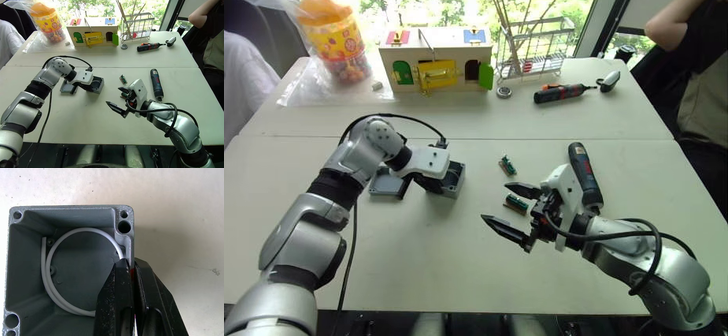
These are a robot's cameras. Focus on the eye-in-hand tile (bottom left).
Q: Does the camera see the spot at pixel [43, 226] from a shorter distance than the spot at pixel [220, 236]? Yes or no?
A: yes
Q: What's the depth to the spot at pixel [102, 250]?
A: about 4.5 in
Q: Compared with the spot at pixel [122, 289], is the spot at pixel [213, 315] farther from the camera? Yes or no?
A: yes
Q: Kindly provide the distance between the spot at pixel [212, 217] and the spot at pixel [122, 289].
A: about 4.6 in
